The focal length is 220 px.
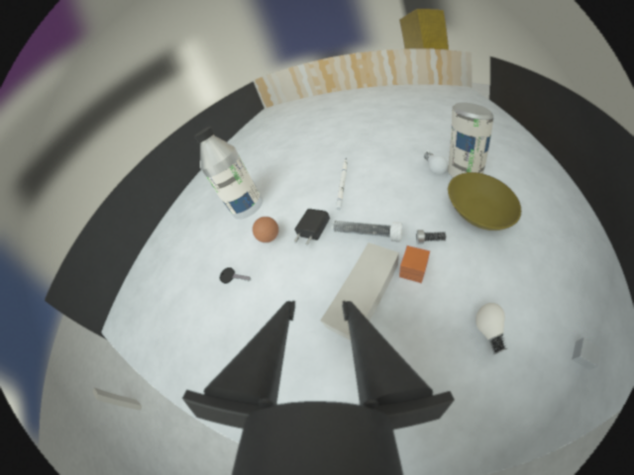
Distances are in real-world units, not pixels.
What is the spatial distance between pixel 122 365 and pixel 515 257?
6.623ft

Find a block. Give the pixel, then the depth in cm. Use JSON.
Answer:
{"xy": [363, 287], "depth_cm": 21.0}

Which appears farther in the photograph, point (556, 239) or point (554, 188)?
point (554, 188)

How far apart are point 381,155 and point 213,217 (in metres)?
0.364

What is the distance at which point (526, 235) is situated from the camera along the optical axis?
20.4 centimetres

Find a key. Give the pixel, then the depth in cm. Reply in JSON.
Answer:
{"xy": [231, 275], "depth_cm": 29.6}

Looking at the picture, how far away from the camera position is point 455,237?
24.1 cm

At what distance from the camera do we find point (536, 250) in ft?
0.606

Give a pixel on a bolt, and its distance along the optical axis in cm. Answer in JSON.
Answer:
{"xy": [370, 229], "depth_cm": 26.5}

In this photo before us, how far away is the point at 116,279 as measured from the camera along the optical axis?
35.8 centimetres

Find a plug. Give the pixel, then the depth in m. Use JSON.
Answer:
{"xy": [311, 225], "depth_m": 0.293}

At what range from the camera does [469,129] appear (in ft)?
0.730

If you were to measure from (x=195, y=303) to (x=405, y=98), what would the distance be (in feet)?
2.734

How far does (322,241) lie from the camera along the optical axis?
0.296 metres

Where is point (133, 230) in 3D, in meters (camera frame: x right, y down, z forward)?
(-0.464, -0.019, 0.412)

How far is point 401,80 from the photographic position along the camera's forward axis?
0.733 metres

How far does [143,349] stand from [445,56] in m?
1.308

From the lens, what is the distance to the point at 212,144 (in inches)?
11.26

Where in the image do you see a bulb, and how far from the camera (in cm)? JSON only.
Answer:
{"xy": [492, 325], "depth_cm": 14.2}

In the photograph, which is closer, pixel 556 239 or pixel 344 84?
pixel 556 239

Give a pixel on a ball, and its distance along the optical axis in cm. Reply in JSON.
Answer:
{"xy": [265, 230], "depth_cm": 29.5}

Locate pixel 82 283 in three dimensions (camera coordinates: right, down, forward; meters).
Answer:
(-0.513, 0.101, 0.268)

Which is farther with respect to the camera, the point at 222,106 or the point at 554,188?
the point at 222,106
